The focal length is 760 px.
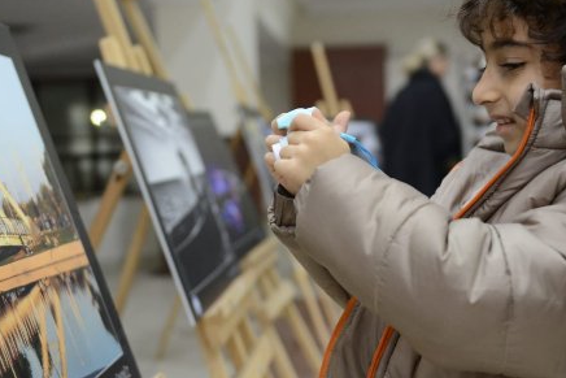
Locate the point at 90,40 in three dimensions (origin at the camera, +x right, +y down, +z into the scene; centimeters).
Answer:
(-100, -77, 395)

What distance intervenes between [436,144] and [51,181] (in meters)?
3.39

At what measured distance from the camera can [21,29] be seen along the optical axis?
3.58 meters

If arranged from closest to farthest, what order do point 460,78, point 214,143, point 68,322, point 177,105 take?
point 68,322 < point 177,105 < point 214,143 < point 460,78

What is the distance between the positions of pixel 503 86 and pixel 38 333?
606mm

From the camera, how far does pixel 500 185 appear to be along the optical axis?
844 mm

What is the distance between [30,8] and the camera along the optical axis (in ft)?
9.43

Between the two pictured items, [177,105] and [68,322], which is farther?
[177,105]

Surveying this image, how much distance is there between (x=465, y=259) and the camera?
0.71 metres

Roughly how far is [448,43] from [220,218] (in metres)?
7.78

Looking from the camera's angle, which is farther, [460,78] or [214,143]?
[460,78]

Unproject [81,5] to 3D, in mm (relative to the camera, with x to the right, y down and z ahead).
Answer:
(-1113, -1008, 4206)

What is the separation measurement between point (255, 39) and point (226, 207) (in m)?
3.83

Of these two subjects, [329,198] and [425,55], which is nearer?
[329,198]

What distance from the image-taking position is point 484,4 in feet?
2.95

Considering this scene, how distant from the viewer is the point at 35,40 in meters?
4.04

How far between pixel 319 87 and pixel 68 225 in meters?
8.67

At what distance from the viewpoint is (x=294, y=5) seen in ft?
29.8

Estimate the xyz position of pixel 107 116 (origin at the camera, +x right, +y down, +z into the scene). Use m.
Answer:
(-0.49, -0.20, 2.14)

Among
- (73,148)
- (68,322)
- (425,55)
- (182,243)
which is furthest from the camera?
(73,148)

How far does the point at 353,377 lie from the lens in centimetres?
93

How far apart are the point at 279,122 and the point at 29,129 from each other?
0.37 m

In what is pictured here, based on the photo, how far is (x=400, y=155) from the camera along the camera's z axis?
4208 millimetres
